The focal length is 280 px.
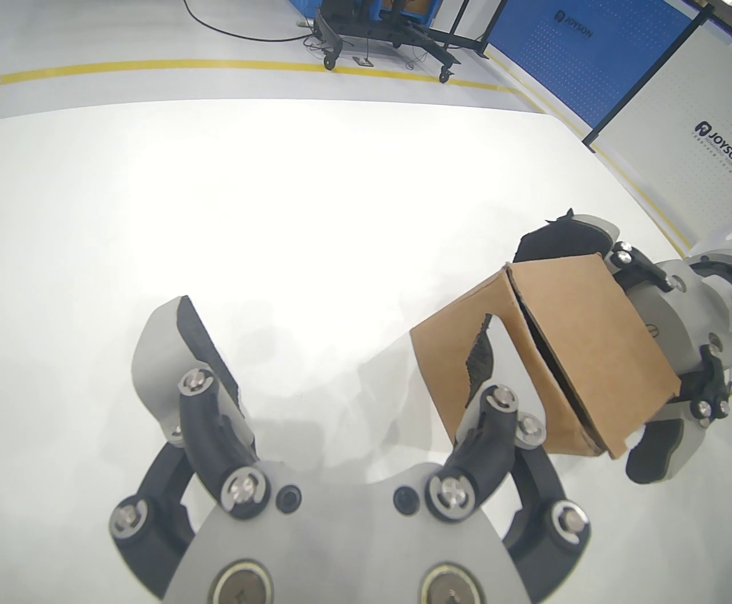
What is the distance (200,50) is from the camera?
1.374 meters

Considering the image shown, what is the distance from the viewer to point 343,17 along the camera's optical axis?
1.655 metres

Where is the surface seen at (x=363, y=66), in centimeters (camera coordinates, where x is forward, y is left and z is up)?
(177.7, -9.5, 162.9)

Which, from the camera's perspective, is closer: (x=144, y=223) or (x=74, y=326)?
(x=74, y=326)

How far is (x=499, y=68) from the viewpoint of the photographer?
2.660 m

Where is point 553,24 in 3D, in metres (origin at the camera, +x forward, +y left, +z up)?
(2.126, -1.792, 2.490)

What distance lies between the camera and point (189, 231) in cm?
16.5

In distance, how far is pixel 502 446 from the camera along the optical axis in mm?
68

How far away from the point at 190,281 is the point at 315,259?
76mm

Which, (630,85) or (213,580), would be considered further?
(630,85)

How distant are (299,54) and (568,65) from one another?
235.3cm

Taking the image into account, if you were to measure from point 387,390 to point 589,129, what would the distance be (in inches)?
131.64

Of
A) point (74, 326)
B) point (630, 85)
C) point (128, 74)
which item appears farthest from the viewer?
point (630, 85)

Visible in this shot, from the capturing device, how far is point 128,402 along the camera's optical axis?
119mm

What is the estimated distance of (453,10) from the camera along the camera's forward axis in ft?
7.371

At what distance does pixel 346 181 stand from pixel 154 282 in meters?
0.161

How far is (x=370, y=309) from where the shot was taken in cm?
17.9

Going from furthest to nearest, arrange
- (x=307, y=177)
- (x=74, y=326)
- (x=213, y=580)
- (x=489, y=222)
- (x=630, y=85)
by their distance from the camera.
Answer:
(x=630, y=85) > (x=489, y=222) > (x=307, y=177) > (x=74, y=326) > (x=213, y=580)

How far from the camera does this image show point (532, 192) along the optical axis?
31.9 centimetres

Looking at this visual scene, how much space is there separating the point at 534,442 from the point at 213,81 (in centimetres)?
179.4

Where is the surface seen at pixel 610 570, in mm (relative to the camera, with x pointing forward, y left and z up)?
(149, -167, -168)

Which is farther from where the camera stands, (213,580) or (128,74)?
(128,74)

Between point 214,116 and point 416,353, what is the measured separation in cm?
24.8
